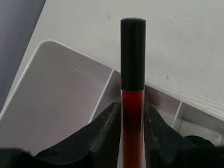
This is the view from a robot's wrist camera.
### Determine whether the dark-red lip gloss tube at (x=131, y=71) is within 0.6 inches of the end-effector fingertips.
Nope.

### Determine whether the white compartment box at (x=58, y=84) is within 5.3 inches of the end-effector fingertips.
Yep.

